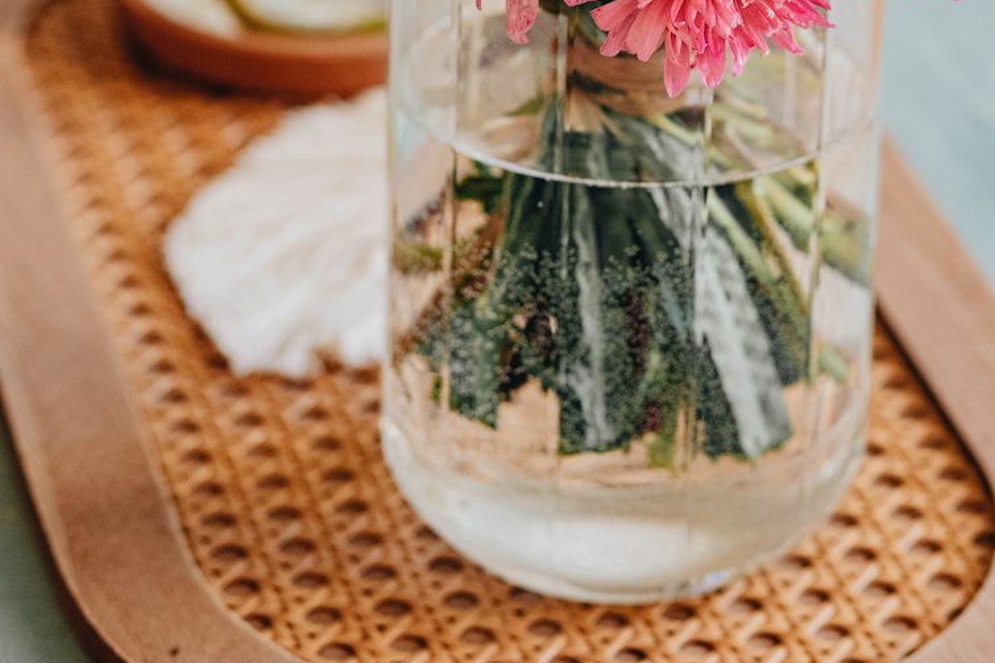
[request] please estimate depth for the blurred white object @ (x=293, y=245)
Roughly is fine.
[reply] 31 inches
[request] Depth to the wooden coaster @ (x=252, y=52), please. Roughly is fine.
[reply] 33 inches
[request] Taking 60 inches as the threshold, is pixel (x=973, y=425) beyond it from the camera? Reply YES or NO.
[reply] NO
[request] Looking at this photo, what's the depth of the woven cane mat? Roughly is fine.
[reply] 28 inches
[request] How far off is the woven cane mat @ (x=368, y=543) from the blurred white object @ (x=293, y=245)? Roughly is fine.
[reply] 4 inches
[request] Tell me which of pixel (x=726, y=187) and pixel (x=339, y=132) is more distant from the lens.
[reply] pixel (x=339, y=132)
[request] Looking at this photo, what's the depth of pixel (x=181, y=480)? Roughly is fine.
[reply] 29 inches
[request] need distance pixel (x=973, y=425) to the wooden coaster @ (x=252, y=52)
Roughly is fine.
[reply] 8 inches
